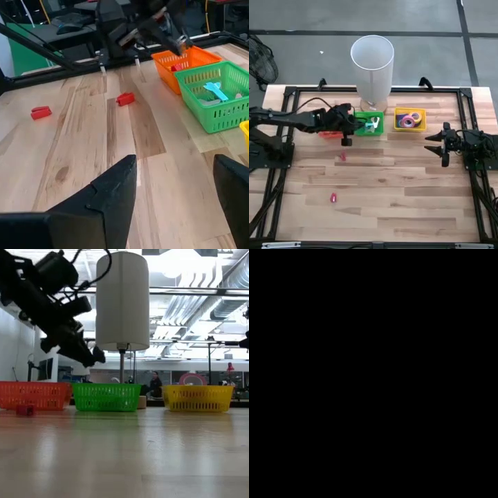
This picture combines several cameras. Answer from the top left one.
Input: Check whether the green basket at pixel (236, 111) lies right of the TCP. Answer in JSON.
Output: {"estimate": true}
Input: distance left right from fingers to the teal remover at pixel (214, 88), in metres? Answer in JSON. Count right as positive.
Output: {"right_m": 0.085}
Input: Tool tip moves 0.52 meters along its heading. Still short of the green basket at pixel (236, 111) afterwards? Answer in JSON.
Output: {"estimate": false}
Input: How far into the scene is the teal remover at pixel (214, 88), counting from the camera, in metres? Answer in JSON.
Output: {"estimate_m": 0.379}
